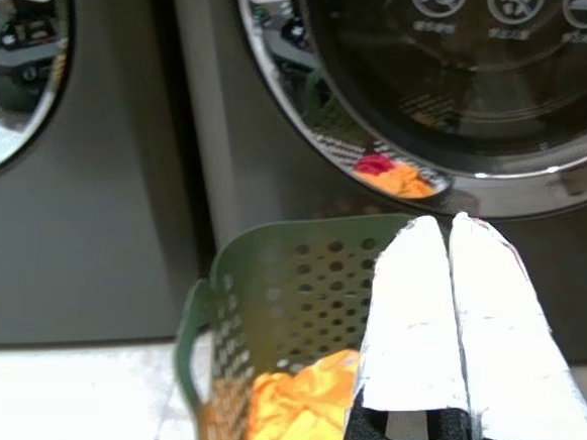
Input: So how far away from us is the clothes at pixel (293, 423) in this picture? [centimeters]
Output: 71.4 centimetres
Input: distance from the laundry basket at pixel (269, 383) to the surface at (68, 162)? [centimeters]
Output: 34.1 centimetres
Input: What's the range from the camera to the laundry basket at pixel (269, 383)? [centimeters]
Output: 78.7 centimetres
Input: how far the clothes at pixel (293, 423) from the surface at (110, 295)
[centimeters]
Output: 32.9 centimetres
Input: camera to the surface at (68, 162) distance pls
[centimeters]
Output: 77.3 centimetres
Input: How far away from the viewer does the surface at (361, 154) sit? [centimeters]
Output: 69.9 centimetres
Input: Estimate the camera's range to the surface at (110, 295). [centimeters]
Output: 90.2 centimetres
